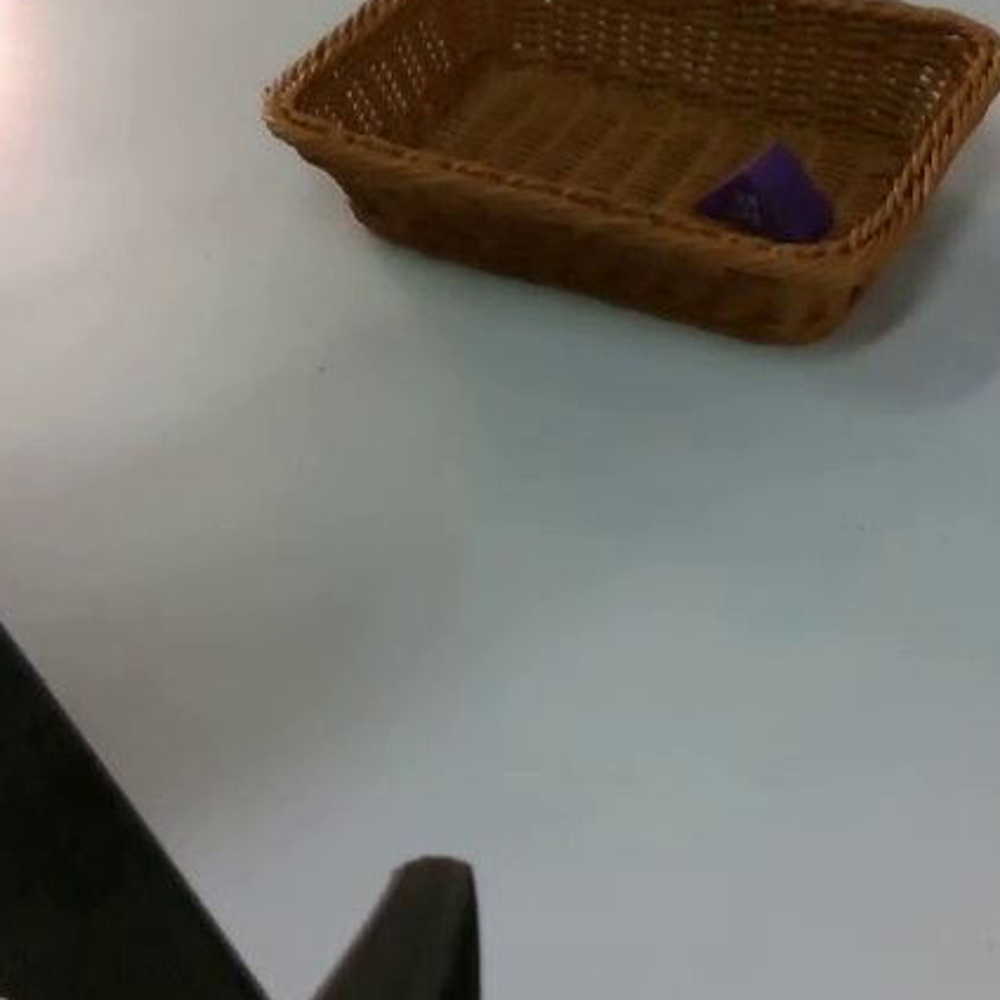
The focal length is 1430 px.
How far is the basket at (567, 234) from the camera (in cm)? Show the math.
Actual span ≈ 30.3 cm
Edges: (277, 80), (935, 189)
Span in pixels = √((935 - 277)² + (189 - 80)²) = 667 px
Depth = focal length · actual span / span in pixels = 1430 · 30.3 / 667 = 65.0 cm
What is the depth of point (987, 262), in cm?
63.1
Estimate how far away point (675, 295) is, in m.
0.60
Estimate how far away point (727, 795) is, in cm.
45.8
